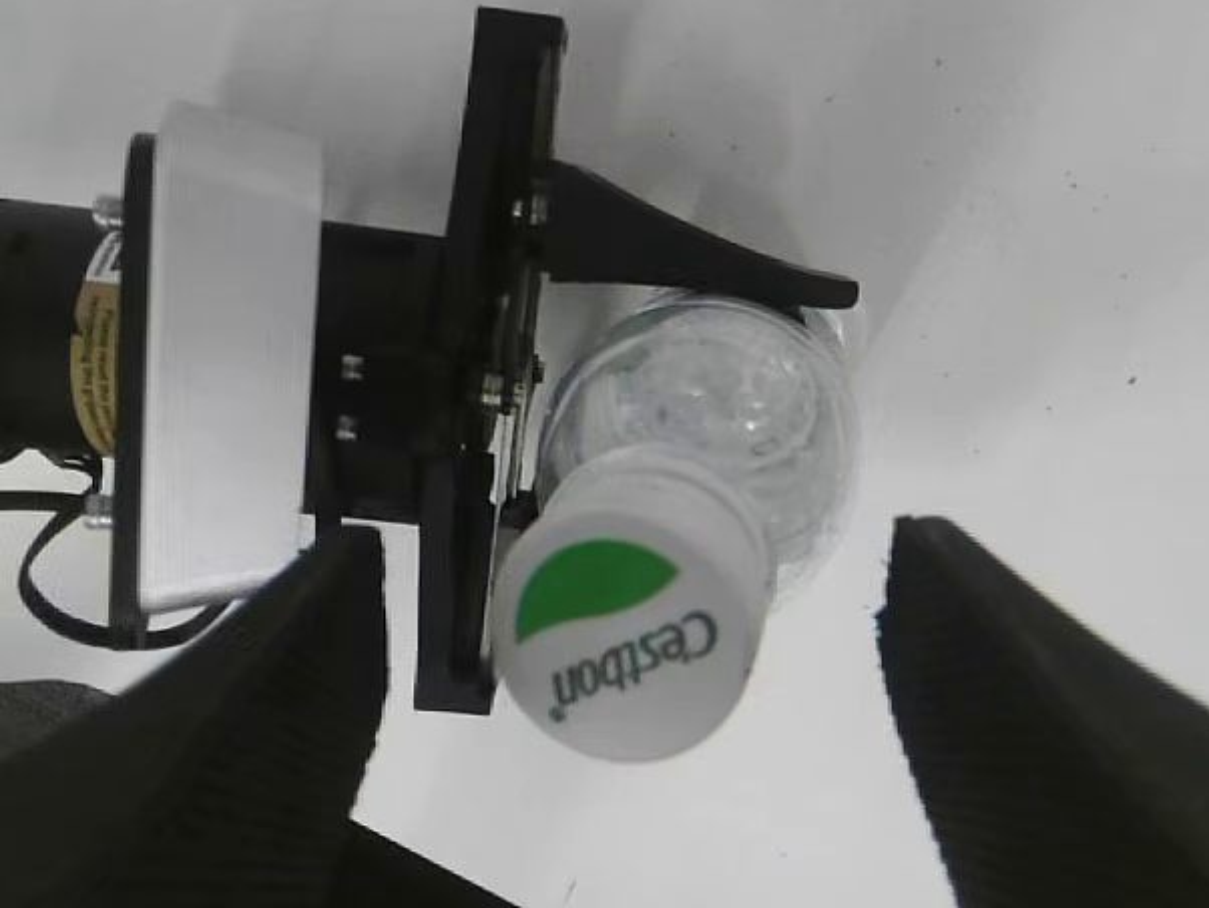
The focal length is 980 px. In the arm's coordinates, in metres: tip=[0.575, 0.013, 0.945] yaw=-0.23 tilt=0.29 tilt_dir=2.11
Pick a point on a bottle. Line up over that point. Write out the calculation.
Bottle: pixel (653, 477)
Where the gripper would land: (637, 596)
Offset right in the image ≈ 0.002 m
Offset up in the image ≈ 0.017 m
Image right, in the arm's axes = (cos(yaw), sin(yaw)) = (cos(-0.23), sin(-0.23)) = (0.974, -0.228)
Image up, in the arm's axes = (-sin(yaw), cos(yaw)) = (0.228, 0.974)
Move = offset right × image right + offset up × image up = 0.002 × (0.974, -0.228) + 0.017 × (0.228, 0.974) = (0.006, 0.016) m
New position = tip + move = (0.575, 0.013) + (0.006, 0.016) = (0.581, 0.029) m
Distance to move = √(0.006² + 0.016²) = 0.017 m
Lined up before moving (within 0.02 m)? 0.017 < 0.02, so yes
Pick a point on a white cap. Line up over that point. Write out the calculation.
White cap: pixel (635, 587)
Where the gripper would land: (637, 596)
Offset right in the image ≈ 0.003 m
Offset up in the image ≈ 0.008 m
Image right, in the arm's axes = (cos(yaw), sin(yaw)) = (cos(-0.23), sin(-0.23)) = (0.974, -0.228)
Image up, in the arm's axes = (-sin(yaw), cos(yaw)) = (0.228, 0.974)
Move = offset right × image right + offset up × image up = 0.003 × (0.974, -0.228) + 0.008 × (0.228, 0.974) = (0.005, 0.007) m
New position = tip + move = (0.575, 0.013) + (0.005, 0.007) = (0.580, 0.020) m
Distance to move = √(0.005² + 0.007²) = 0.009 m
Lined up before moving (within 0.02 m)? 0.009 < 0.02, so yes
